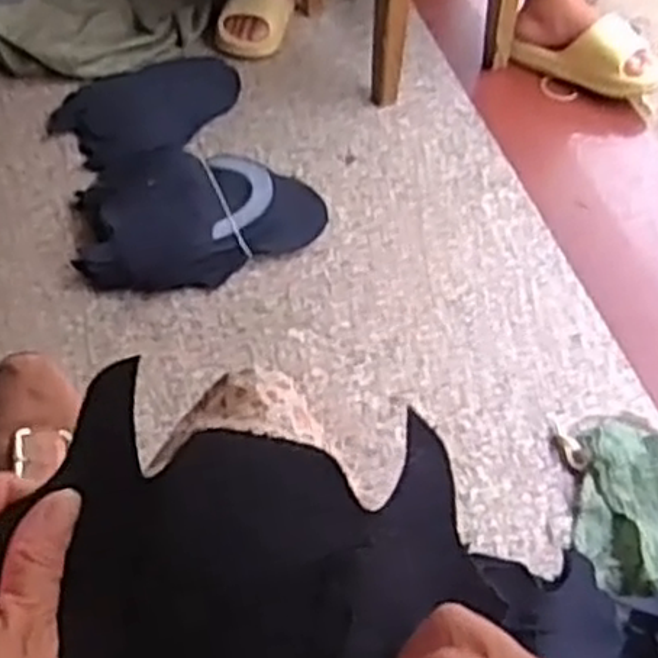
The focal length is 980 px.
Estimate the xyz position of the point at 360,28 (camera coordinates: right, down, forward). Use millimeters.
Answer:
(45, -484, 1632)

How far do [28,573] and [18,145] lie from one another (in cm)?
116.4

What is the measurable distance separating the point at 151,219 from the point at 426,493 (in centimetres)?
86.9

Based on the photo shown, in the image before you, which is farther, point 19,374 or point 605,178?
point 605,178

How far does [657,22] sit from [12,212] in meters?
1.099

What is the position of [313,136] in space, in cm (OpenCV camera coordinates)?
(-2.5, -27.2, 142.1)

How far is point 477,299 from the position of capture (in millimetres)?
1203

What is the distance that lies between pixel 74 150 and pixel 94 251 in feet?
0.847

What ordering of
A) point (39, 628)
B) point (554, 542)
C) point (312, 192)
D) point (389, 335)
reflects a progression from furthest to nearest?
point (312, 192) > point (389, 335) > point (554, 542) > point (39, 628)

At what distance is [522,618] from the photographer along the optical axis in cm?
83.0

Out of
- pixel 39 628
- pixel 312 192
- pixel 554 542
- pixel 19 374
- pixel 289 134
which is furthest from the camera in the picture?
pixel 289 134

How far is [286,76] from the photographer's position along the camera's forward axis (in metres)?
1.526

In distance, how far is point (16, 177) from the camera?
1337 millimetres

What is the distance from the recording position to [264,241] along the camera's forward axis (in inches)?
48.35

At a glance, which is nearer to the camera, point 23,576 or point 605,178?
point 23,576

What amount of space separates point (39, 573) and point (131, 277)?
86.3cm

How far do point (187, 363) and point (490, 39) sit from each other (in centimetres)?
73.1

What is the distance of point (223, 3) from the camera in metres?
1.575

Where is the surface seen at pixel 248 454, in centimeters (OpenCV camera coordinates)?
(-3.0, 4.6, 35.6)

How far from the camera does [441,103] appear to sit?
1481mm

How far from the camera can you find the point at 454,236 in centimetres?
128.1

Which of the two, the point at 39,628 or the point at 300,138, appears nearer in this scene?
the point at 39,628

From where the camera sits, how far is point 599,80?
1454 mm
